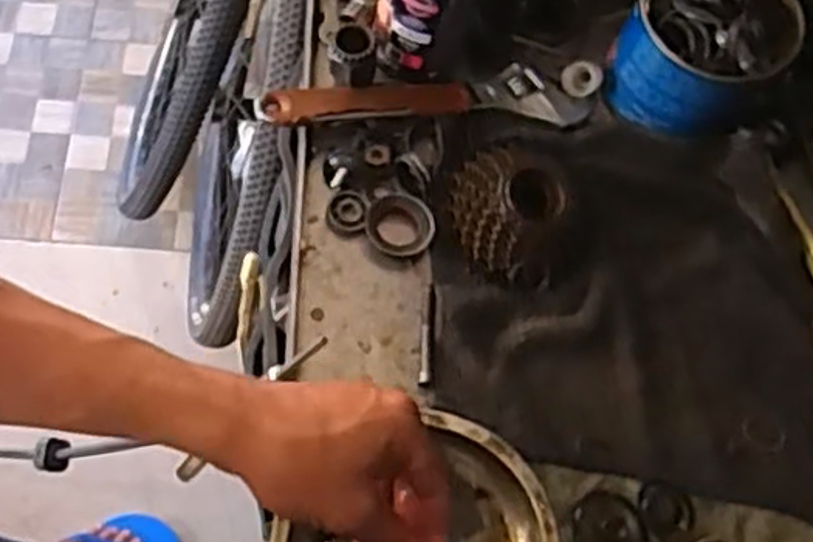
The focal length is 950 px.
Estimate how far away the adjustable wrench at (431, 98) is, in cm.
66.0
